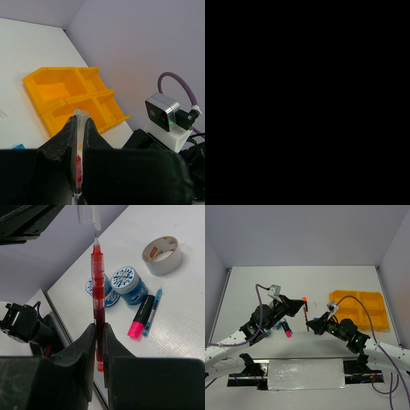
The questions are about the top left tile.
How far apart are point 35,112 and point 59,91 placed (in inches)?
5.18

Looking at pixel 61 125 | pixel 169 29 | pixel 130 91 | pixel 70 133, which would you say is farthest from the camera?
pixel 130 91

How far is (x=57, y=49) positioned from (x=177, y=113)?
615mm

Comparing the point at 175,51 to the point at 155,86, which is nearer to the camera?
the point at 175,51

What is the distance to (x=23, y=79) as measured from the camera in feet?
1.516

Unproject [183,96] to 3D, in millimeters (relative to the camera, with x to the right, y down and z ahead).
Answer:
(307, -23, 664)

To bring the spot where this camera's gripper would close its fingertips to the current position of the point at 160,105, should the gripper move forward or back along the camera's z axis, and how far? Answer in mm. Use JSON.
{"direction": "forward", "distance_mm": 74}

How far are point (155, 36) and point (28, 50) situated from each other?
0.481m

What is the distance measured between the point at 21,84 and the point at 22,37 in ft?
0.723

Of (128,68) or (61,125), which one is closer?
(61,125)

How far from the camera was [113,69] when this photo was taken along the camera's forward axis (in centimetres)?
78.4

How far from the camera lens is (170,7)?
2.024 feet

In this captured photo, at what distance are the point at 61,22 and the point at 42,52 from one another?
0.263m

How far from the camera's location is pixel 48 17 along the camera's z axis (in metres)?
0.710

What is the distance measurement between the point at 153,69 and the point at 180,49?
4.61 inches

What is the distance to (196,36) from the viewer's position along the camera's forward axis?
0.601m

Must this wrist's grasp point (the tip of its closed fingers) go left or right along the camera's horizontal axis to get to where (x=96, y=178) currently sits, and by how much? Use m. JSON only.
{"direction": "right", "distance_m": 0.017}

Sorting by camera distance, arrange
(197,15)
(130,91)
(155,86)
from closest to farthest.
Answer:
1. (197,15)
2. (155,86)
3. (130,91)

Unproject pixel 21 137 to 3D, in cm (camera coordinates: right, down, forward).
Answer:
(-20.0, 8.7, 39.6)

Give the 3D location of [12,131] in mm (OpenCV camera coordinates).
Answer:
(-219, 69, 389)

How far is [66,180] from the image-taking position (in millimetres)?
66

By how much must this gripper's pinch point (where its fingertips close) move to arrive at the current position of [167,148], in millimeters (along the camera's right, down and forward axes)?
(102, 42, 76)

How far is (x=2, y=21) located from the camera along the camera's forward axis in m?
0.565

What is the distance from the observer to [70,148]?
0.080 meters

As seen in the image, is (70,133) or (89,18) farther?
(89,18)

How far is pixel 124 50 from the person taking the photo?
73.6 cm

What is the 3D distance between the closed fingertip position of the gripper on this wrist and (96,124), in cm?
41.1
